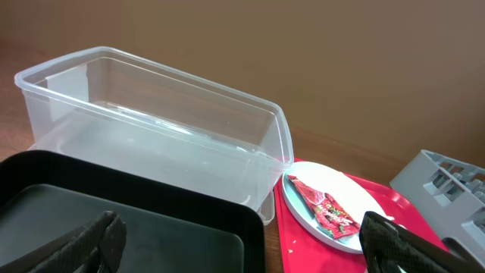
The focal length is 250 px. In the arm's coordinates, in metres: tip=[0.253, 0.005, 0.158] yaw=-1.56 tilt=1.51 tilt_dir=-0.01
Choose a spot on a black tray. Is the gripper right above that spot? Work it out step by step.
Black tray: pixel (195, 233)
Spot straight below the gripper: below the image
Offset right in the image ≈ 0.002 m
Offset up in the image ≈ 0.124 m
Image right, in the arm's axes = (cos(yaw), sin(yaw)) = (cos(-1.56), sin(-1.56)) = (0.011, -1.000)
Image up, in the arm's axes = (-sin(yaw), cos(yaw)) = (1.000, 0.011)
Move = offset right × image right + offset up × image up = 0.002 × (0.011, -1.000) + 0.124 × (1.000, 0.011) = (0.124, -0.001) m
New position = tip + move = (0.253, 0.005) + (0.124, -0.001) = (0.377, 0.004) m
Distance to move = √(0.124² + (-0.001)²) = 0.124 m
Lined up (within 0.02 m)? 0.124 ≥ 0.02, so no
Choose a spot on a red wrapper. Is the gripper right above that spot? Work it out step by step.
Red wrapper: pixel (341, 227)
Spot straight below the gripper: below the image
Offset right in the image ≈ 0.190 m
Offset up in the image ≈ 0.161 m
Image right, in the arm's axes = (cos(yaw), sin(yaw)) = (cos(-1.56), sin(-1.56)) = (0.011, -1.000)
Image up, in the arm's axes = (-sin(yaw), cos(yaw)) = (1.000, 0.011)
Move = offset right × image right + offset up × image up = 0.190 × (0.011, -1.000) + 0.161 × (1.000, 0.011) = (0.163, -0.188) m
New position = tip + move = (0.253, 0.005) + (0.163, -0.188) = (0.416, -0.183) m
Distance to move = √(0.163² + (-0.188)²) = 0.249 m
Lined up (within 0.02 m)? 0.249 ≥ 0.02, so no
